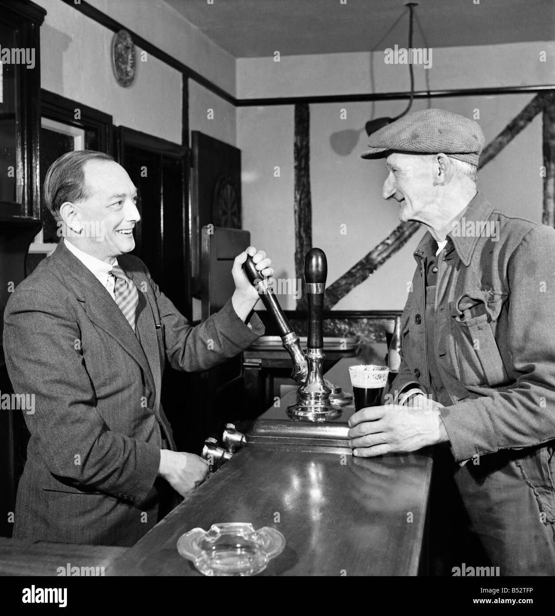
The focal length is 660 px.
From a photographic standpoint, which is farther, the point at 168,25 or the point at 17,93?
the point at 168,25

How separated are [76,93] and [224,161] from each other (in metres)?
2.47

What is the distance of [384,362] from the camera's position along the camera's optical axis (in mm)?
3855

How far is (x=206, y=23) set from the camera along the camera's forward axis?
542 centimetres

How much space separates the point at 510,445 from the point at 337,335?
4901 mm

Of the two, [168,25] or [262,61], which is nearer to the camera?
[168,25]

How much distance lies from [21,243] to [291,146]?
13.2 feet

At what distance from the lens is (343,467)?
64.1 inches

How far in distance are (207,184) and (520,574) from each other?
464cm

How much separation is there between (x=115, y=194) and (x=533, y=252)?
1214mm

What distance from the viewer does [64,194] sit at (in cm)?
201

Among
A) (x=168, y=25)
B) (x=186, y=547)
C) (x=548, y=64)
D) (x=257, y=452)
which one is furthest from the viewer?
(x=548, y=64)

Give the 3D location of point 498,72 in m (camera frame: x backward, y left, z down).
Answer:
(-6.13, -2.04, -2.18)

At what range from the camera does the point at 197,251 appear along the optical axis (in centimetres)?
566

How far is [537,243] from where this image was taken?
166 cm

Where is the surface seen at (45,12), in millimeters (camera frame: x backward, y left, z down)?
(-2904, 1017, -1295)

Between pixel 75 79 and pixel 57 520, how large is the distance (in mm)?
2768

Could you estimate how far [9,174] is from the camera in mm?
2775

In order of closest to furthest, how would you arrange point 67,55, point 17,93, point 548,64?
point 17,93 → point 67,55 → point 548,64

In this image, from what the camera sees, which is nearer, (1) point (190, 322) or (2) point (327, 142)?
(1) point (190, 322)

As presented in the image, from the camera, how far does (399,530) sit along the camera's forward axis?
1245 mm

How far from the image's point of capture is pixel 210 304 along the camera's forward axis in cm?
398

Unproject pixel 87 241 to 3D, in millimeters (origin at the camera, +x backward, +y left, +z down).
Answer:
(-2002, 572, -200)
